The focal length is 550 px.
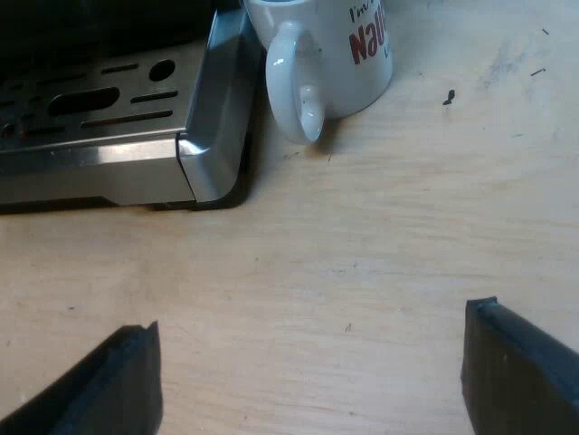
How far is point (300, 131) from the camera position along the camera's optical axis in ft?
1.078

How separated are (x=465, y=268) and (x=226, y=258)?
141 mm

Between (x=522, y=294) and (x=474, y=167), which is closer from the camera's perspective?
(x=522, y=294)

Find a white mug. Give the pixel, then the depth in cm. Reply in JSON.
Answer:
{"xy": [326, 59], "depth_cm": 33.0}

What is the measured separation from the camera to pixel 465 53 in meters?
0.376

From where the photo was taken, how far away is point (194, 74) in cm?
35.0

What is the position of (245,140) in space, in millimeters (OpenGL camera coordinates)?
(-36, 61, -383)

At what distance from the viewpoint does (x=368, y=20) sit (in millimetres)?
326

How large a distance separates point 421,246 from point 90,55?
0.269m

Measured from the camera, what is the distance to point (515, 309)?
0.905 ft

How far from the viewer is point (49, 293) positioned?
1.205 feet

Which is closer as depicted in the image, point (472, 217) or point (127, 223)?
point (472, 217)

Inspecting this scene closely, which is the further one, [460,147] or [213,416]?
[460,147]

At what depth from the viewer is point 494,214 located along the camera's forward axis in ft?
1.006

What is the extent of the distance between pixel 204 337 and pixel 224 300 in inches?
0.96

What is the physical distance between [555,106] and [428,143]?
0.251 feet

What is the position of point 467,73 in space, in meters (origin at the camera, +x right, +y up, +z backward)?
(0.111, 0.101, -0.366)

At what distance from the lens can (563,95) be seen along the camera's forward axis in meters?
0.336
